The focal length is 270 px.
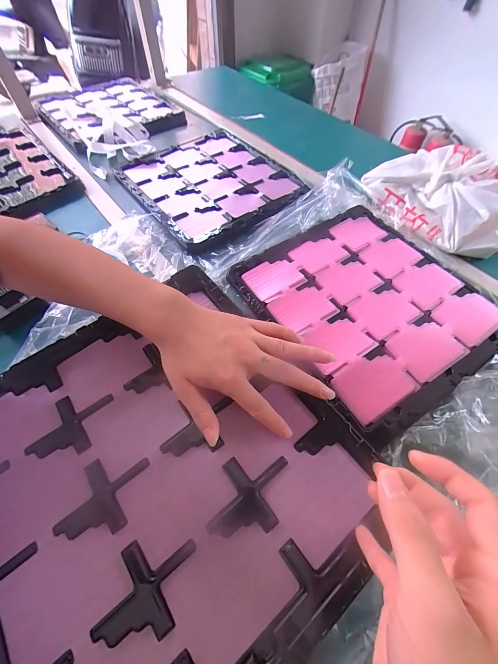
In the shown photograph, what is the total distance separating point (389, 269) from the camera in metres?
0.489

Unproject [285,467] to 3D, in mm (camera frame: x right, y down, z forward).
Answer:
(35, 130, 263)

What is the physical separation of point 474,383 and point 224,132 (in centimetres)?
82.9

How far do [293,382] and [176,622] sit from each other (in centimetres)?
20.6

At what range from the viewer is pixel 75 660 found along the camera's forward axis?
199 millimetres

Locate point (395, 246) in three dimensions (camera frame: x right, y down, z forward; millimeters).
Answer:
(275, -161, 515)

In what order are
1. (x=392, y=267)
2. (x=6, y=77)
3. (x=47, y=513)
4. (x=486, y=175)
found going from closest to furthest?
1. (x=47, y=513)
2. (x=392, y=267)
3. (x=486, y=175)
4. (x=6, y=77)

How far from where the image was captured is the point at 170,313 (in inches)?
10.44

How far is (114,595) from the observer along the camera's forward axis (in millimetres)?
217

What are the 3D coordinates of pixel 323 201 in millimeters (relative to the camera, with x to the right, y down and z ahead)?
(159, -278, 585)

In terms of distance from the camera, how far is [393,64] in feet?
6.106

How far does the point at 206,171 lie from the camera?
669 millimetres

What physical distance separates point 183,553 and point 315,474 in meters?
0.132

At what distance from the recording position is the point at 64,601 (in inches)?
8.44

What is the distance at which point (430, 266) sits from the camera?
0.492 m

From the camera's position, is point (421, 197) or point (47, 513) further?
point (421, 197)

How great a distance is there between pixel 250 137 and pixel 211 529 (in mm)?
851

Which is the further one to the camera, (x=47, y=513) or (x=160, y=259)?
(x=160, y=259)

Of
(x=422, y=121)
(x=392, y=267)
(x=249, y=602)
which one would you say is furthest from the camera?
(x=422, y=121)

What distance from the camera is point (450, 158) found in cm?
56.6

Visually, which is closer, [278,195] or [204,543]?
[204,543]

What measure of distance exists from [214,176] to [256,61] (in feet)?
4.351

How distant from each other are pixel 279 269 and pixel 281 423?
1.014 ft
